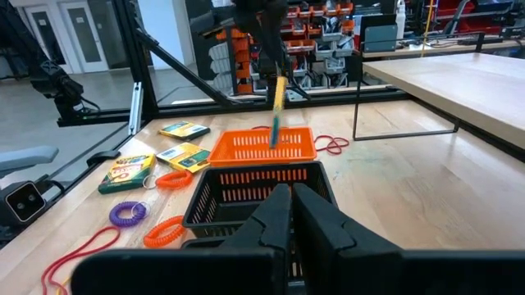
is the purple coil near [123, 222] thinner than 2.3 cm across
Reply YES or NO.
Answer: NO.
